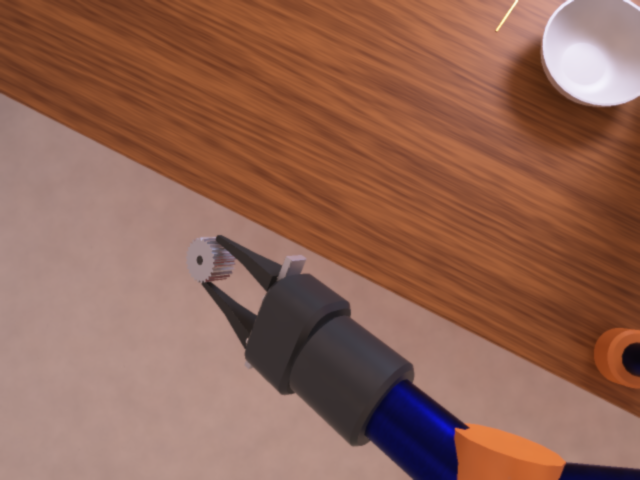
Find out if the gear located at (209,260) is farther than 0.8 meters from the camera
True or false?
Answer:
false
The gear located at (209,260) and the bowl located at (594,51): distance, in m?
Answer:
0.602 meters
Please report the distance between the lens and point (206,204). [m]
Answer:
1.248 meters
Can you measure point (300,314) to point (229,466), in m?
Answer:
1.079 meters
Taking point (386,408) as the reference, how far behind it is the bowl located at (594,51) in depth, in m?
Answer:
0.372 meters
Quick check: how far is point (200,258) from point (206,204), in m?
Answer:
0.930 meters
Is point (589,55) farther from the camera than point (229,466), or is it the other way around?
Answer:
point (229,466)
Tell me the distance from the viewpoint to point (184,190). [m]
Answer:
1.252 meters
